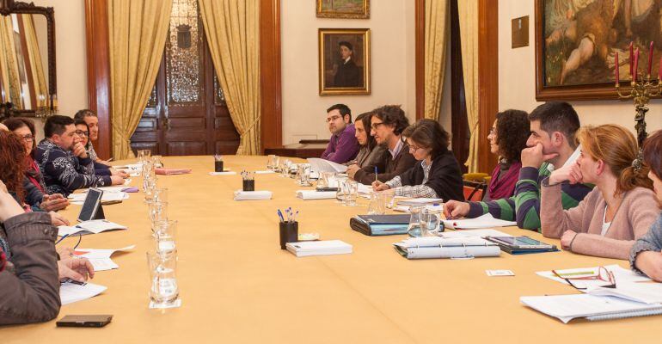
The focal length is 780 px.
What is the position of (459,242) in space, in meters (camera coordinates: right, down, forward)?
(0.48, 0.26, 2.88)

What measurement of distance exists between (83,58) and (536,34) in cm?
628

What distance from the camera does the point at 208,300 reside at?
2.29m

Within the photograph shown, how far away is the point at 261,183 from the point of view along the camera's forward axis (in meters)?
6.05

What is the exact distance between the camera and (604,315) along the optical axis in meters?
2.00

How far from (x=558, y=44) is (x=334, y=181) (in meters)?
2.81

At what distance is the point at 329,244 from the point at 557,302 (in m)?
1.12

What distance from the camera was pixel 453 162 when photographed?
5137 millimetres

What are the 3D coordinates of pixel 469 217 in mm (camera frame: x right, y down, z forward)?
(706, 229, 3945)

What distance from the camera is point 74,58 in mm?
10641

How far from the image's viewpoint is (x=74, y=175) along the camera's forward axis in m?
6.00

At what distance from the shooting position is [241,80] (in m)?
11.1

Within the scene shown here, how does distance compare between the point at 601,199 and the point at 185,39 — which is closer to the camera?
the point at 601,199

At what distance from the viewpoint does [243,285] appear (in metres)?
2.49

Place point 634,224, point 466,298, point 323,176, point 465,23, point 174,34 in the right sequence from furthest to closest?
point 174,34 → point 465,23 → point 323,176 → point 634,224 → point 466,298

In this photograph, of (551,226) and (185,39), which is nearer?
(551,226)

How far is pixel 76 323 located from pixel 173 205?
2.72 meters

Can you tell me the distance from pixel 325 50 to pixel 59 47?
3.66m

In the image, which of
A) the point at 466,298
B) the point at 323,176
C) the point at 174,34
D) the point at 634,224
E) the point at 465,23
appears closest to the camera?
the point at 466,298

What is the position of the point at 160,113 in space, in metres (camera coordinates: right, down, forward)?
(-2.45, -0.83, 11.14)

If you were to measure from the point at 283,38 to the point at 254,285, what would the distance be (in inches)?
352

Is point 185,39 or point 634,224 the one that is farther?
point 185,39

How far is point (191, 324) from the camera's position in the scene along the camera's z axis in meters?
2.04
